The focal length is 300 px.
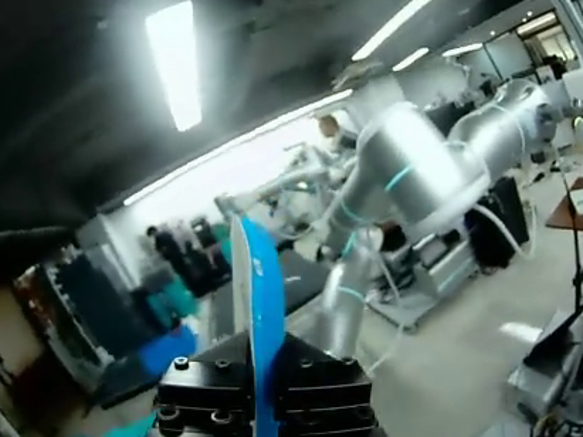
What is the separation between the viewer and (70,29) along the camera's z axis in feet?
4.801

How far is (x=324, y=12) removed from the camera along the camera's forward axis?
9.854 ft

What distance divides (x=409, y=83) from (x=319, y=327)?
6.269 m

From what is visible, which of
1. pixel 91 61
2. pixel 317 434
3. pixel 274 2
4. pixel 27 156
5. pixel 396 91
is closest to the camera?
pixel 317 434

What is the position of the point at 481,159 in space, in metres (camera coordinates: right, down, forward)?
(0.280, -0.086, 0.370)

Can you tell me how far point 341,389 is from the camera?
0.242ft

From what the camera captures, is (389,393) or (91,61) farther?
(91,61)

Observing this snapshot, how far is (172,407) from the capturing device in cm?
6.4

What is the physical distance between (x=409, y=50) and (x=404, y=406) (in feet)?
18.808

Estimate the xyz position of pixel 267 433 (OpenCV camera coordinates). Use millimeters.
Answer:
(-7, 75, 85)

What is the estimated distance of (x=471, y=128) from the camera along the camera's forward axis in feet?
1.309

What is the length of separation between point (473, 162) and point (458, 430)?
48.03 inches

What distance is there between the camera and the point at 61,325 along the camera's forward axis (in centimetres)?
319.5

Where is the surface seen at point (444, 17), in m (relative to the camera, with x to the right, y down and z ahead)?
(2.726, -3.427, 3.810)

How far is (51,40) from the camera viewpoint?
1432mm

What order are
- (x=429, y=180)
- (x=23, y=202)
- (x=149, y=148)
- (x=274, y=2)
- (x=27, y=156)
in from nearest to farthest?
(x=429, y=180) → (x=274, y=2) → (x=27, y=156) → (x=23, y=202) → (x=149, y=148)

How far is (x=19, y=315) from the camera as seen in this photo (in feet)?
9.146

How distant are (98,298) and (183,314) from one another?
2.050 feet

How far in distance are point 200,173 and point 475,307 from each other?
4.486 meters

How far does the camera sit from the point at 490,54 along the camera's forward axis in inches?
156.42

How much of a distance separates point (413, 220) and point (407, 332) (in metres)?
1.699

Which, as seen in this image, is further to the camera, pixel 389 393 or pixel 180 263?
pixel 180 263

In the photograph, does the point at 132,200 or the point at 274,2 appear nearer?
the point at 274,2
